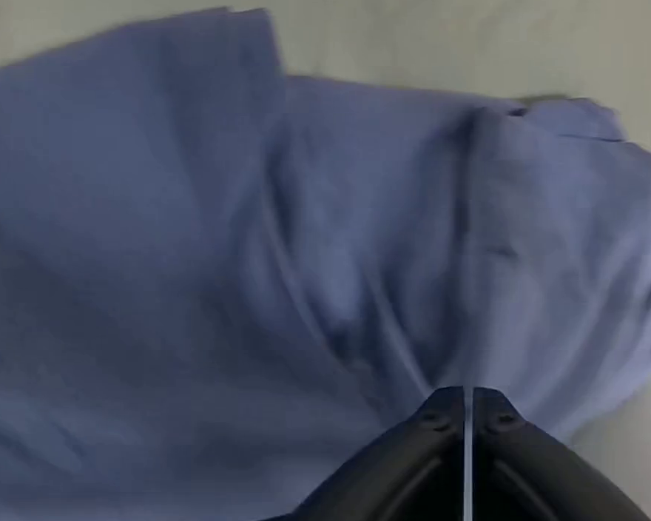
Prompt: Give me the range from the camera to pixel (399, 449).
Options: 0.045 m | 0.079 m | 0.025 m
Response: 0.079 m

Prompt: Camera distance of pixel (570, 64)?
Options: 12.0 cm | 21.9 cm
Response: 21.9 cm

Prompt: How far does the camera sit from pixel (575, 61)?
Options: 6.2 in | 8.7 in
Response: 8.7 in

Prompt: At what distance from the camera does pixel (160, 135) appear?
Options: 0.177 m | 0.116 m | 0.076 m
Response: 0.116 m

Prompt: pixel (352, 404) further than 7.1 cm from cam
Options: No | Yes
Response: Yes

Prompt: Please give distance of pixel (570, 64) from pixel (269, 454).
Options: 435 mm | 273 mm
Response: 273 mm

